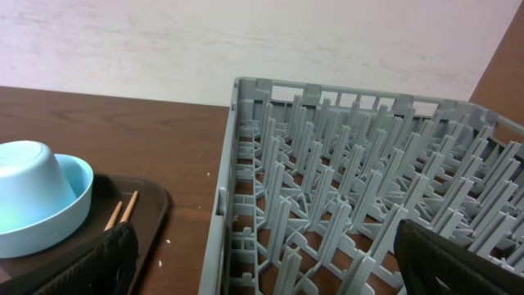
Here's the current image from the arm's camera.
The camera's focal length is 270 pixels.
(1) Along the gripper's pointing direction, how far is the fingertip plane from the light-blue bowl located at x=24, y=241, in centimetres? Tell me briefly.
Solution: Approximately 10.3 centimeters.
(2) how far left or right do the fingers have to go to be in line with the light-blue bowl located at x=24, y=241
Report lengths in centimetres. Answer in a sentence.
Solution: I'd say 20.8 centimeters to the left.
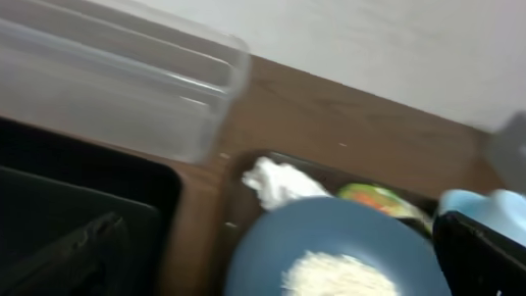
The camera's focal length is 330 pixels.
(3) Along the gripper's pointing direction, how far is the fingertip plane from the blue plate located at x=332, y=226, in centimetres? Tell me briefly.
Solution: Approximately 13.8 centimeters.
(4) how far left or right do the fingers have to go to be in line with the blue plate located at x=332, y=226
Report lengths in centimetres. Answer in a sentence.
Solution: I'd say 4.5 centimeters to the right.
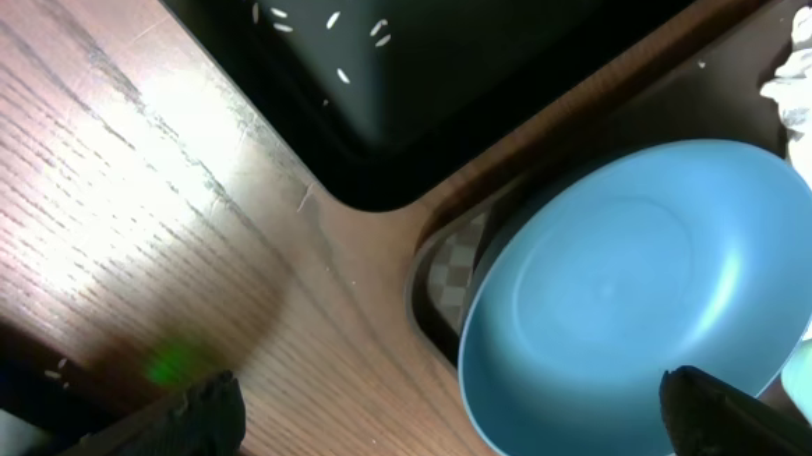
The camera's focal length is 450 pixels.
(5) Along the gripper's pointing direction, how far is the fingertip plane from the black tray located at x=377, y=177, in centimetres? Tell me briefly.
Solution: Approximately 12.4 centimeters.
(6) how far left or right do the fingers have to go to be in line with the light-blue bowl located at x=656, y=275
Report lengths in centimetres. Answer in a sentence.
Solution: I'd say 12.4 centimeters to the right.
